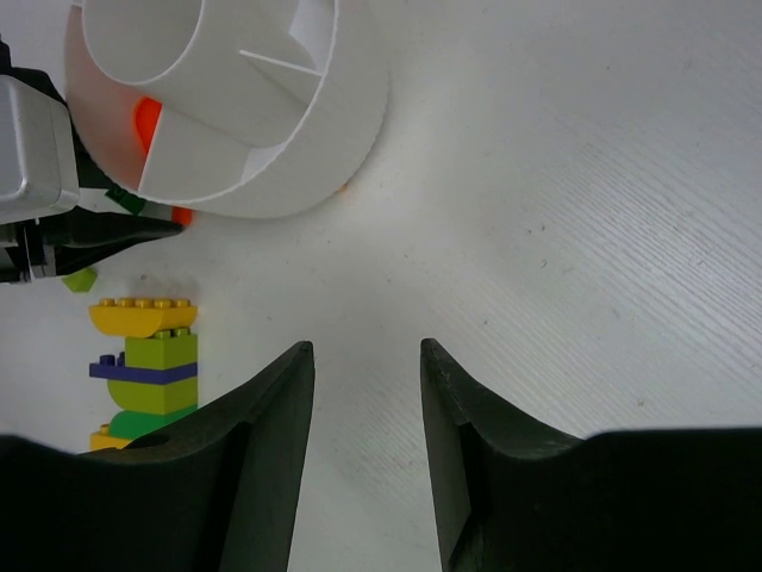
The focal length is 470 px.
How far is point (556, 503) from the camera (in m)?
0.041
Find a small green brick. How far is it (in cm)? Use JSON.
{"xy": [168, 350], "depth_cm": 29.7}
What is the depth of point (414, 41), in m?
0.270
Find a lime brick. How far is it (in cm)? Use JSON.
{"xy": [144, 398], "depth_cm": 29.9}
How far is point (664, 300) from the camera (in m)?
0.232
